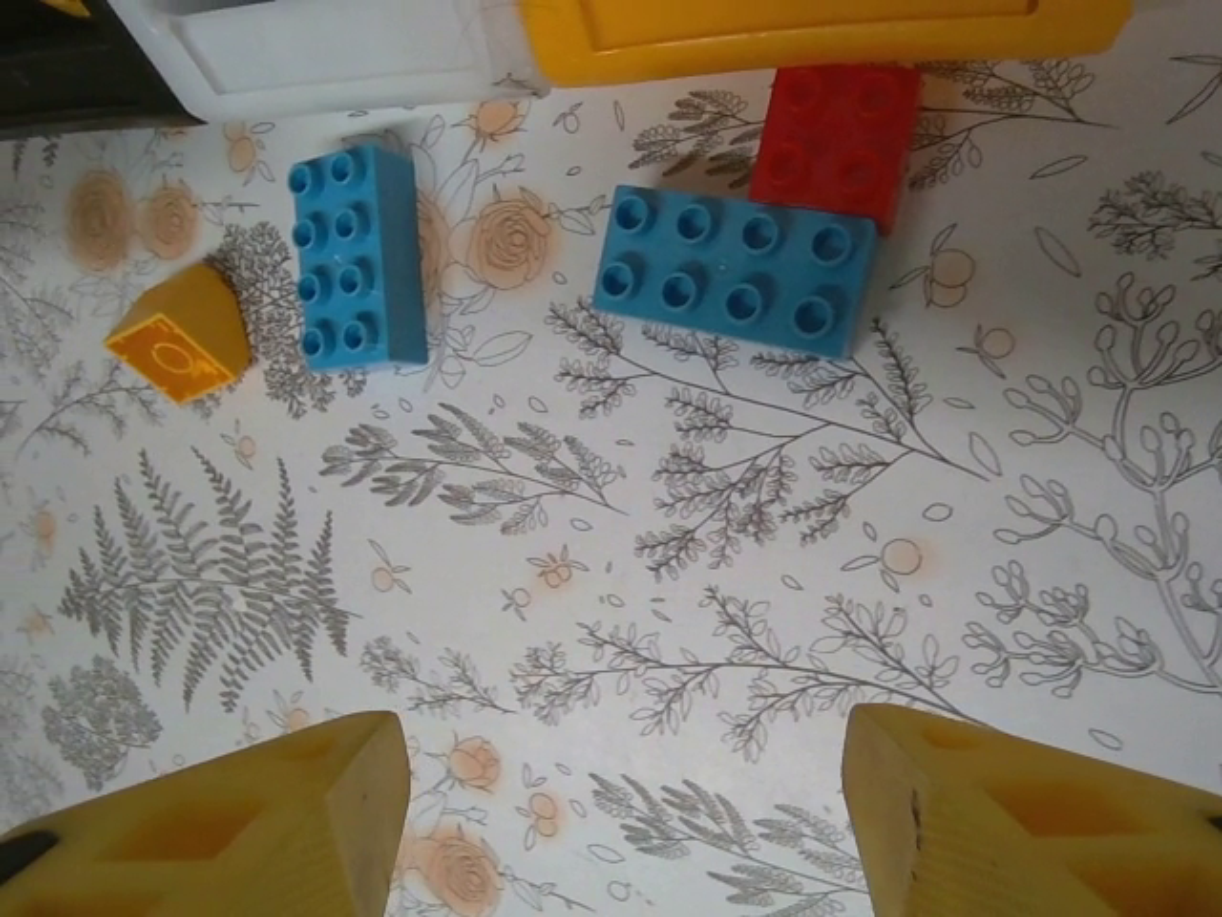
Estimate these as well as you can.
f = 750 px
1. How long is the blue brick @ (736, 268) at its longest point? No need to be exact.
Probably 6 centimetres.
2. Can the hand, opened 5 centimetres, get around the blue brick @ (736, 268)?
Yes
